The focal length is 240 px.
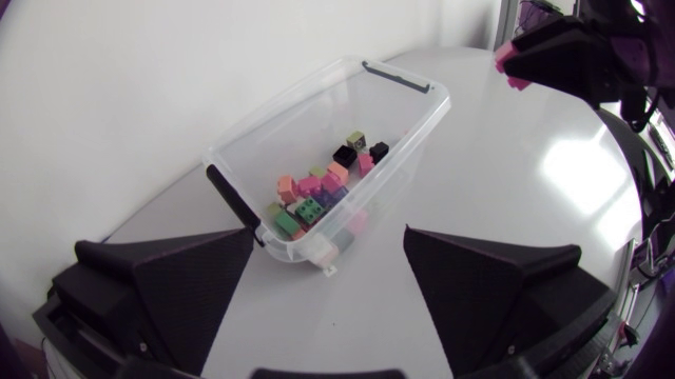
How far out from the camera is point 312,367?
244 millimetres

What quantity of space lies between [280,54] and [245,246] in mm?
496

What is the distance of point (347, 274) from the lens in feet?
1.064

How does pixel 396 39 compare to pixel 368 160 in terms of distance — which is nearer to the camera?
pixel 368 160

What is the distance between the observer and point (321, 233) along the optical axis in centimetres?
18.8

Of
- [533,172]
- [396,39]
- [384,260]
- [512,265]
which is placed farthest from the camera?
[396,39]

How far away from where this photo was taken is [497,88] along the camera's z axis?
533 millimetres

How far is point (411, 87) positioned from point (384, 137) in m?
0.169

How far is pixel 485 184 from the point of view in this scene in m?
0.369

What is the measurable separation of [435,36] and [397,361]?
39.27 inches

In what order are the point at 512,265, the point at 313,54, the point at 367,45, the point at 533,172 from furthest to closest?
1. the point at 367,45
2. the point at 313,54
3. the point at 533,172
4. the point at 512,265

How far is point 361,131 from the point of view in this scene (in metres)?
0.456

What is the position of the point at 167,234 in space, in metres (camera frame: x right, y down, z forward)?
(-0.340, 0.133, 0.412)

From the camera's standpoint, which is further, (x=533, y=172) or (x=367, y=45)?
(x=367, y=45)

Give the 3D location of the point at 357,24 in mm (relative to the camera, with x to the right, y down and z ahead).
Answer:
(79, -394, 551)

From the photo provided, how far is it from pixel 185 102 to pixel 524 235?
0.694 metres

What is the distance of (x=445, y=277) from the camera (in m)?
0.074

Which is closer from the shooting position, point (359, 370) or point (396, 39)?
point (359, 370)

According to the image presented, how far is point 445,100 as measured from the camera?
0.852ft

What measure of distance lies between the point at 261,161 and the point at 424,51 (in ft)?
2.270

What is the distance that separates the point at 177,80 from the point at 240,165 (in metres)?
0.263

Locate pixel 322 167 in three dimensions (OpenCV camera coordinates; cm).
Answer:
(-1.0, -0.7, 43.6)

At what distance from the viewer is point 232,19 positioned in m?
0.375
